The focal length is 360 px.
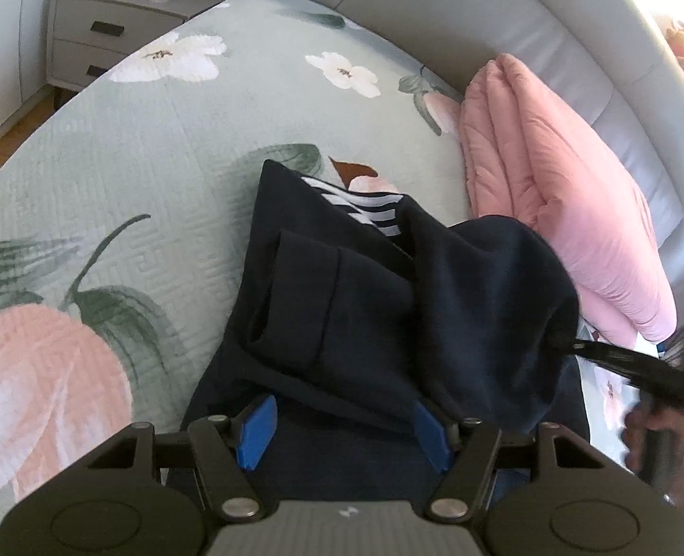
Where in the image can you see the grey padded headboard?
(516, 32)

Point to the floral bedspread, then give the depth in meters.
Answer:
[135, 180], 0.258 meters

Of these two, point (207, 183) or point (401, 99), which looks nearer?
point (207, 183)

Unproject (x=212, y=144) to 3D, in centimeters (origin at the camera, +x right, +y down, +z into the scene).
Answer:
(-12.7, -13.4, 31.9)

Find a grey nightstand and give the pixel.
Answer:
[102, 41]

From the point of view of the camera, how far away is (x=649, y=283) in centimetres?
46.9

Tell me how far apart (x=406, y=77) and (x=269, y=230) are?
0.59 meters

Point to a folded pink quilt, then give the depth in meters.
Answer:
(555, 189), 0.406 meters

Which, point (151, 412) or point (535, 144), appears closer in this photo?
point (151, 412)

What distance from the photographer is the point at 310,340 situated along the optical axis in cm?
21.7

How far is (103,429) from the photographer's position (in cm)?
15.9

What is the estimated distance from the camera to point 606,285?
46.4cm

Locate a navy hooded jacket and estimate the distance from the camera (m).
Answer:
[350,313], 0.236 m

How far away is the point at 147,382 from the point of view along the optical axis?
191 mm

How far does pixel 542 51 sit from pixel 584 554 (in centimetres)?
93.8

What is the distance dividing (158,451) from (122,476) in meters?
0.02

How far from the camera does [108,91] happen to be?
28.8 centimetres

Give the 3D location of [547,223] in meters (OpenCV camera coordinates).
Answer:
(0.272, -0.079, 0.415)

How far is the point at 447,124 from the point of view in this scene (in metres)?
0.64

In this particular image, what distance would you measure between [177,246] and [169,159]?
0.319ft

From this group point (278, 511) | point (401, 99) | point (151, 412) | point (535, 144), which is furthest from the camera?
point (401, 99)

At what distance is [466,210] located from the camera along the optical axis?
508 millimetres
